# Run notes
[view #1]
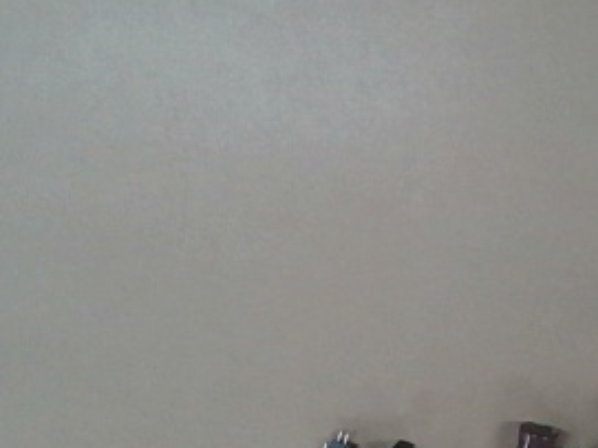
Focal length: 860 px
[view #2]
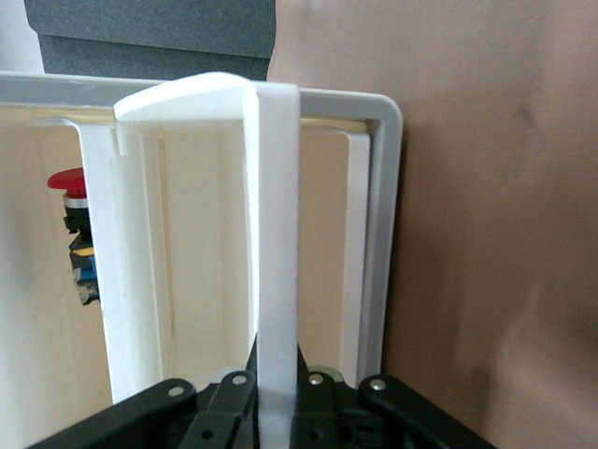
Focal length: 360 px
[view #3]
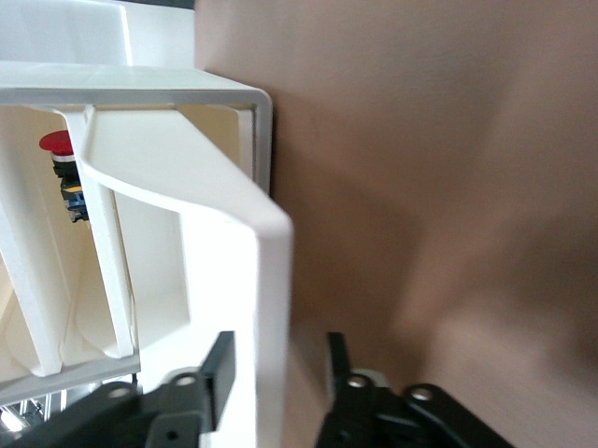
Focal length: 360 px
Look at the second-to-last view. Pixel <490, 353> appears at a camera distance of 0.15 m.
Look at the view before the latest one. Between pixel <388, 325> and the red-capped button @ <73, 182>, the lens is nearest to the red-capped button @ <73, 182>.
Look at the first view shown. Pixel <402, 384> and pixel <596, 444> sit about 0.15 m from each other.
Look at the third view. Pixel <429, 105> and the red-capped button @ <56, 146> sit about 0.29 m from each other.
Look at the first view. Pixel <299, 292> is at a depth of 0.64 m.
